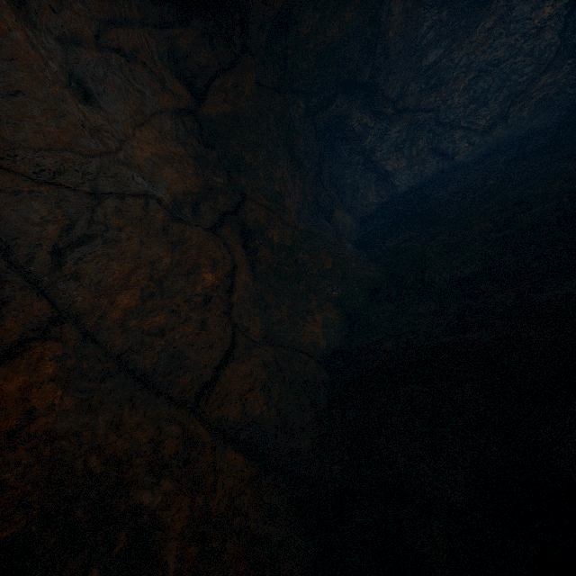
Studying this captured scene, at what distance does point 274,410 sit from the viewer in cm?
276

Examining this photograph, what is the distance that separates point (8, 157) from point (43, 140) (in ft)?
1.07

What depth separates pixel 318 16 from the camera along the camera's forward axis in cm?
533

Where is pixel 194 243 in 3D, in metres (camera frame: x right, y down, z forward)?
(-1.07, -0.51, 3.30)

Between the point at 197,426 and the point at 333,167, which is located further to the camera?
the point at 333,167

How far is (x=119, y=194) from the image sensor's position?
2.92m

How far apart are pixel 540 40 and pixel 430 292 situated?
22.0 ft

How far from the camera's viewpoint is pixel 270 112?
6.01 meters

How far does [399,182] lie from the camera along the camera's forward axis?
8.62 meters

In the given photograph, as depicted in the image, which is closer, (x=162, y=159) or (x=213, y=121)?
(x=162, y=159)

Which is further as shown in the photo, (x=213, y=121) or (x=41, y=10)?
(x=213, y=121)

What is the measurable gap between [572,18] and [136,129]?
868cm

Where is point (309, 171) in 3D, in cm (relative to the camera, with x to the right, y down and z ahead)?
(53, -290, 717)

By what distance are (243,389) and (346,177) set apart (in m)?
8.01

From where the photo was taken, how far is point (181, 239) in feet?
10.7

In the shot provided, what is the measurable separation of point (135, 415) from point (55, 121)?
2656mm

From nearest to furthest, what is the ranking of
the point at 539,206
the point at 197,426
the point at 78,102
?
1. the point at 197,426
2. the point at 78,102
3. the point at 539,206

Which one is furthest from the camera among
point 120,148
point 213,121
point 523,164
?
point 523,164

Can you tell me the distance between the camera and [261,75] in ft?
17.9

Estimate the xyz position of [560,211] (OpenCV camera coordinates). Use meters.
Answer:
(3.32, -0.94, 3.51)

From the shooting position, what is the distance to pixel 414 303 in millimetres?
3932

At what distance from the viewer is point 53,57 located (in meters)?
2.56

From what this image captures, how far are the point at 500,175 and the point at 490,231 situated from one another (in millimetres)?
2158
